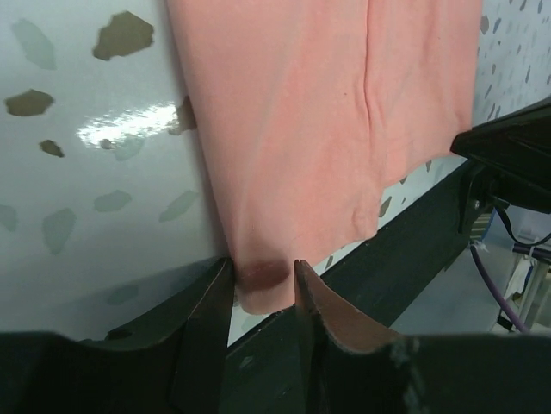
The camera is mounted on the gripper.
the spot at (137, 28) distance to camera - 9.7 centimeters.
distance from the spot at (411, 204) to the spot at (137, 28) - 23.5 centimeters.
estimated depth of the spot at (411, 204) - 27.3 centimeters.
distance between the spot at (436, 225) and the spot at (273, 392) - 21.7 centimeters.
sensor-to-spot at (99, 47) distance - 9.2 centimeters.
